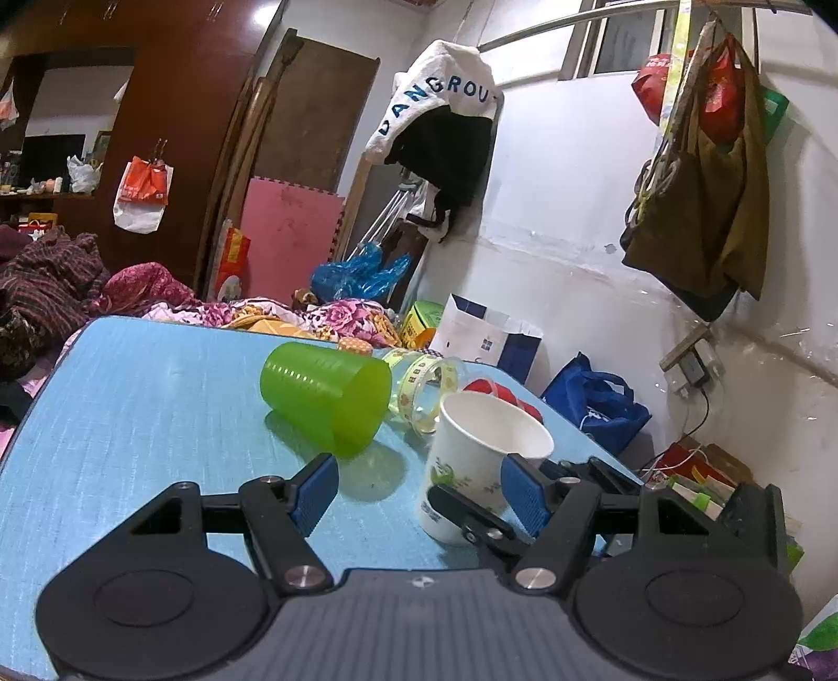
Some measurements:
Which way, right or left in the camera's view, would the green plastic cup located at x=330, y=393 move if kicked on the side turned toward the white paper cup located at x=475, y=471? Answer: left
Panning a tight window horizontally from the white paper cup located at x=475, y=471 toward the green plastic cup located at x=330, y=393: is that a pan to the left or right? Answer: left
